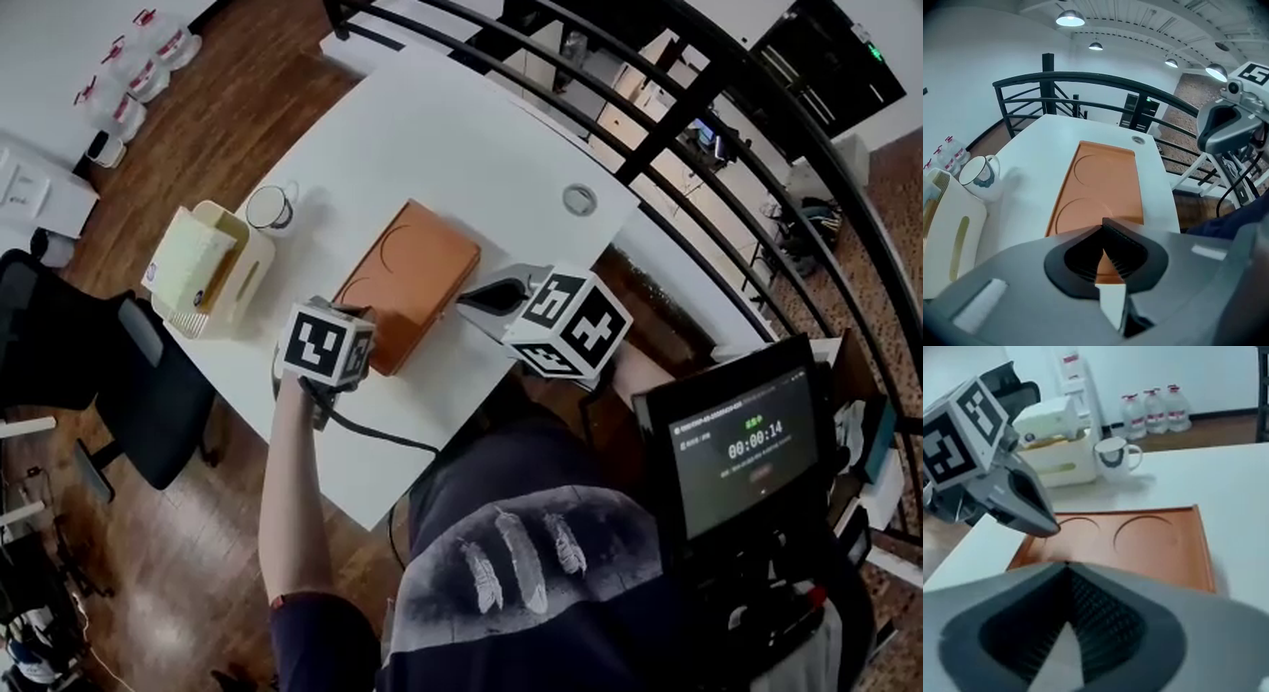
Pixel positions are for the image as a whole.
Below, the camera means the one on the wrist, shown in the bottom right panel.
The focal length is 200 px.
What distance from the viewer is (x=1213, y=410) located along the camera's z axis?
2.077 meters

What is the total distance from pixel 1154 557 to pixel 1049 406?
37.8cm

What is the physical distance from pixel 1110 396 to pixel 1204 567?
2.513m

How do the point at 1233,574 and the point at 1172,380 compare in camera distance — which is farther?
the point at 1172,380

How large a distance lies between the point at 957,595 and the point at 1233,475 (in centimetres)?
50.5

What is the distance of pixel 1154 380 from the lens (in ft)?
6.507

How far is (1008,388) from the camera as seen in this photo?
3.188 feet

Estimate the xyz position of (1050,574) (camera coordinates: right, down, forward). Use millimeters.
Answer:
(-22, 28, 100)

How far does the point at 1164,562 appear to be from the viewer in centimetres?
24.2

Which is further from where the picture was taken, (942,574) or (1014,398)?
(1014,398)

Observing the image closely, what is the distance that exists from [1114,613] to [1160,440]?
2.397 m

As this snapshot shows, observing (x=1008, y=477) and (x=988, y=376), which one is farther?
(x=988, y=376)

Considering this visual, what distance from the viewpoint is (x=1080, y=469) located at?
459 millimetres

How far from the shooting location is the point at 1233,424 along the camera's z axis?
6.570 feet

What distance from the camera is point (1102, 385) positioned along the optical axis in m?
2.129

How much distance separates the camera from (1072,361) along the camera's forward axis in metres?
1.770

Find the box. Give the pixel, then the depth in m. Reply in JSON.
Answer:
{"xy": [1135, 535], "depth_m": 0.281}

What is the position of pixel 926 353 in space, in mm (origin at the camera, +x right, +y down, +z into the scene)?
(-2794, -2578, 1940)
